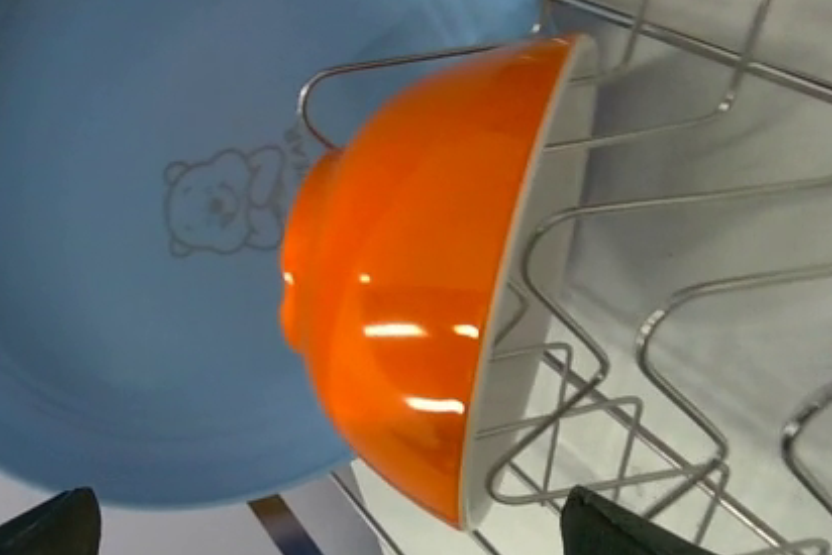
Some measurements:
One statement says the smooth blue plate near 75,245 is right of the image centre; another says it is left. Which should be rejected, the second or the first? The first
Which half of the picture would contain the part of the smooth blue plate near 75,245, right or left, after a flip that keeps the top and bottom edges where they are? Right
